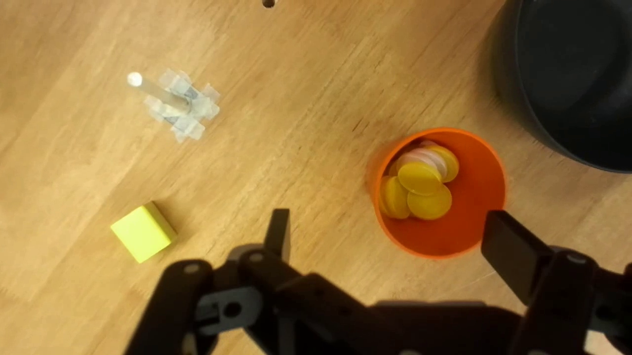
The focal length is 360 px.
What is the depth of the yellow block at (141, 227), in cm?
25.7
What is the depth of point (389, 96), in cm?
27.7
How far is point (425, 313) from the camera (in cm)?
9.3
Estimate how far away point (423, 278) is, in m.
0.30
